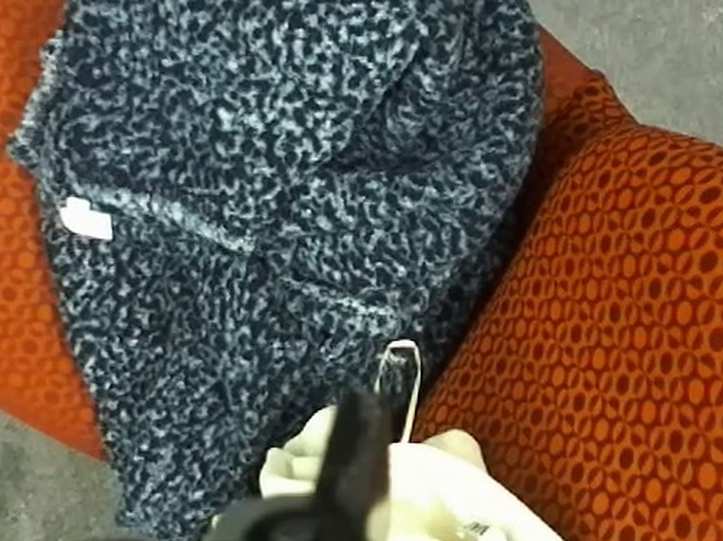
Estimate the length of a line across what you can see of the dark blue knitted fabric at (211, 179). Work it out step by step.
Physical size ≈ 35.8 cm
Opposite edges: (28, 110), (488, 285)
Apparent size = √((488 - 28)² + (285 - 110)²) = 492 px
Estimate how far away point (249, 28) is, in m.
0.677
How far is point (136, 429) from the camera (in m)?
0.811
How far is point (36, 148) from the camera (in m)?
0.781
